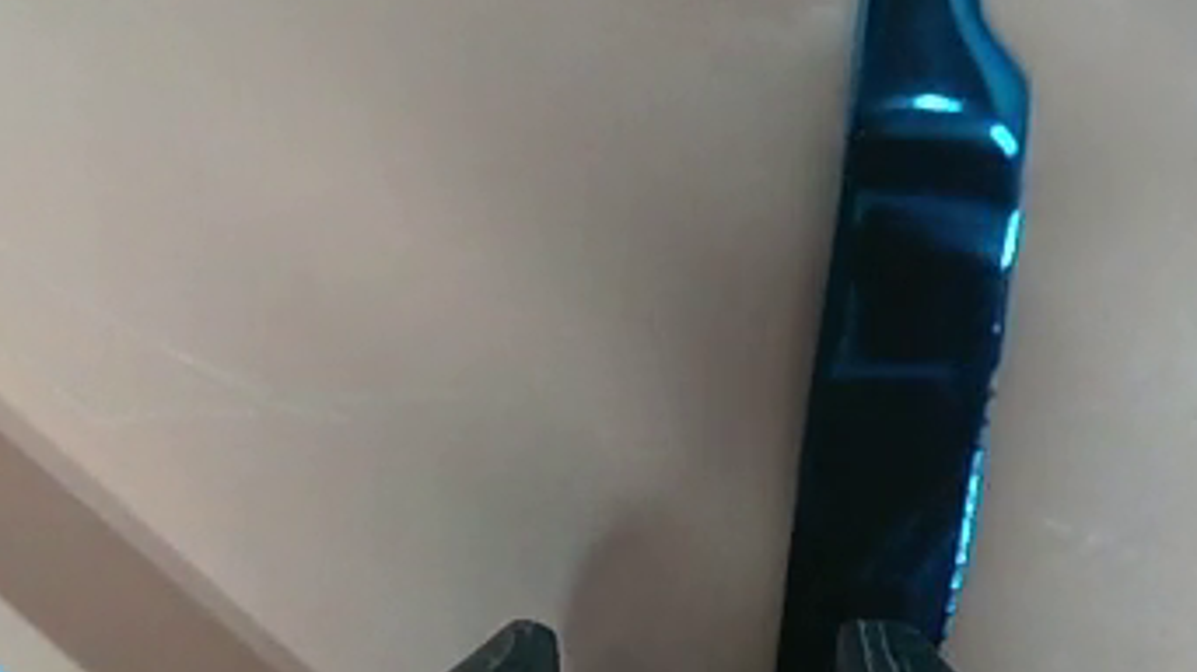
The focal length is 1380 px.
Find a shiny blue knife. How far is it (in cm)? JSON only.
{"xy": [943, 99], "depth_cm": 14.5}
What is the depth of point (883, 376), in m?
0.15
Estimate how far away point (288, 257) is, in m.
0.16
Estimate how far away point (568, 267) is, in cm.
15.4
